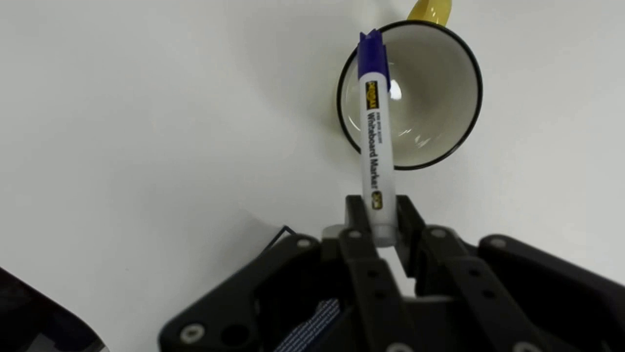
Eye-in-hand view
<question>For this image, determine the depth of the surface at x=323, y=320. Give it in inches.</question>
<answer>12.6 inches</answer>
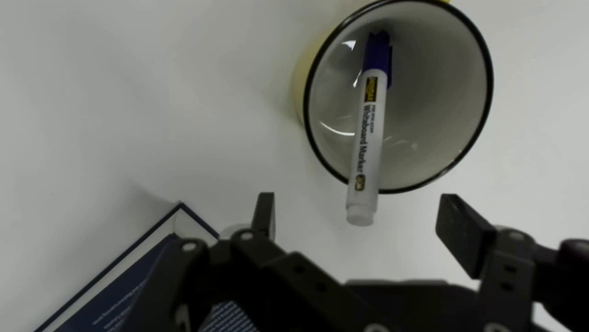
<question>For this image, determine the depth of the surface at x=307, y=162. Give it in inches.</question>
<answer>10.4 inches</answer>
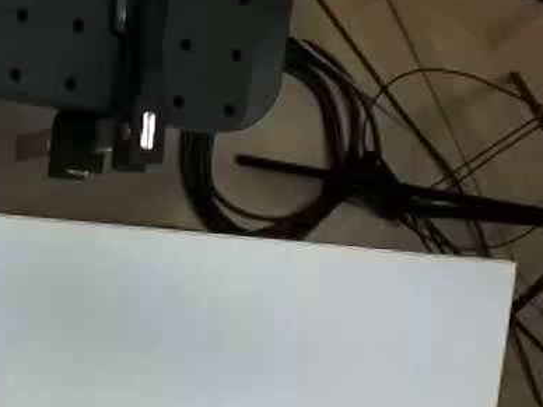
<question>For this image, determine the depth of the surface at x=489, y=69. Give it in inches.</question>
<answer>74.3 inches</answer>
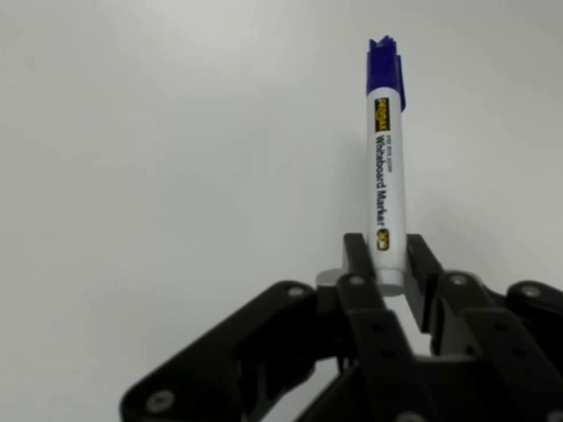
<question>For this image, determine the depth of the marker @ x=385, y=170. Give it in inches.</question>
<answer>6.7 inches</answer>
